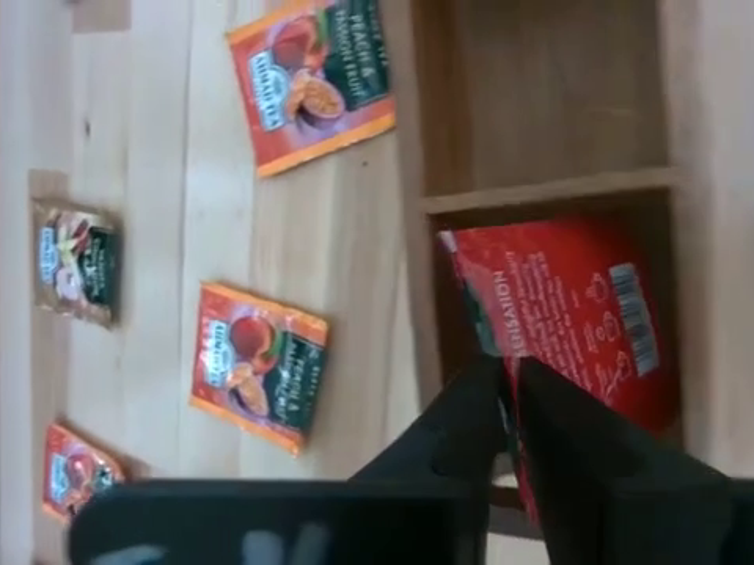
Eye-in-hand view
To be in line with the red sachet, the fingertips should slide 1.6cm to the right.
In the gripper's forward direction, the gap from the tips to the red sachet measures 1.0cm.
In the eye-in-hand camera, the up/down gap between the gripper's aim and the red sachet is 0.3cm up.
